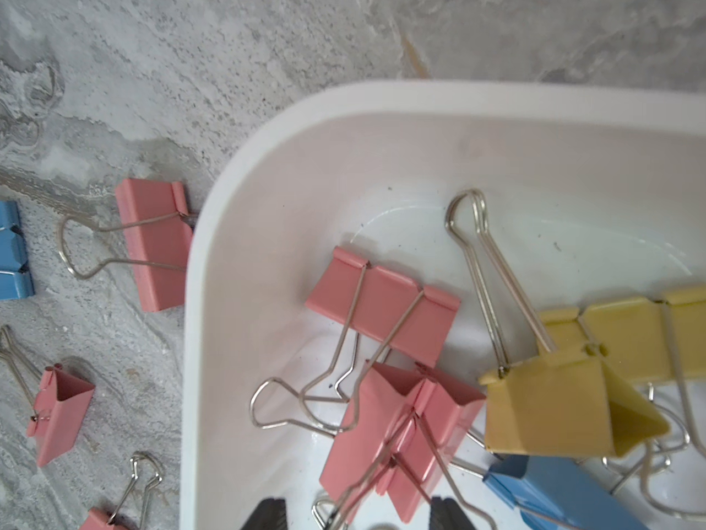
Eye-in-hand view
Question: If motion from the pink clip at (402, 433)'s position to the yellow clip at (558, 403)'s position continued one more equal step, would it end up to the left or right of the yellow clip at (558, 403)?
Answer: right

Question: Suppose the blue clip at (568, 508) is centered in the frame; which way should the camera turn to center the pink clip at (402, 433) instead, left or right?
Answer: left

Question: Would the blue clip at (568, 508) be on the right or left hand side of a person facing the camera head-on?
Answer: left

